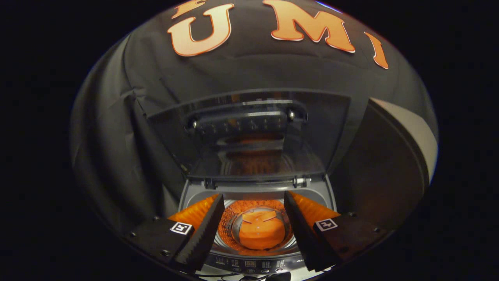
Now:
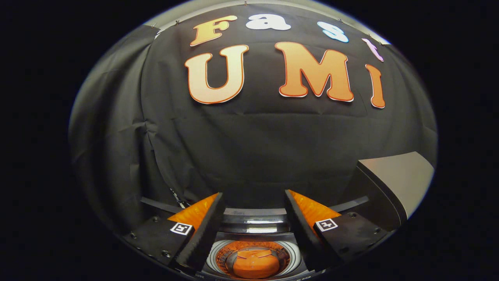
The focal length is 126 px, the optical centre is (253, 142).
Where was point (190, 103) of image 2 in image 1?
[176, 60]
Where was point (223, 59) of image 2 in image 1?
[207, 17]
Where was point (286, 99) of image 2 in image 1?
[280, 42]
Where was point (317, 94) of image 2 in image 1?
[314, 40]
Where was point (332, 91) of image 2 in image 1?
[331, 40]
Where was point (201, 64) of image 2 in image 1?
[184, 26]
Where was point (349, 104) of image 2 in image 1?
[351, 55]
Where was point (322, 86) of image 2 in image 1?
[320, 34]
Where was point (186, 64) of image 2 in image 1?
[169, 31]
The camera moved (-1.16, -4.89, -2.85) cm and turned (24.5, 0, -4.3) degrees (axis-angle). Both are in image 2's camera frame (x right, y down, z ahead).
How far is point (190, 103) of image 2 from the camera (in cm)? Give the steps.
In image 1: (176, 60)
Lens distortion: too large to triangulate
Estimated depth ≈ 53.6 cm
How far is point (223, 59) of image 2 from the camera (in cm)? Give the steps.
In image 1: (207, 17)
Lens distortion: too large to triangulate
Estimated depth ≈ 44.0 cm
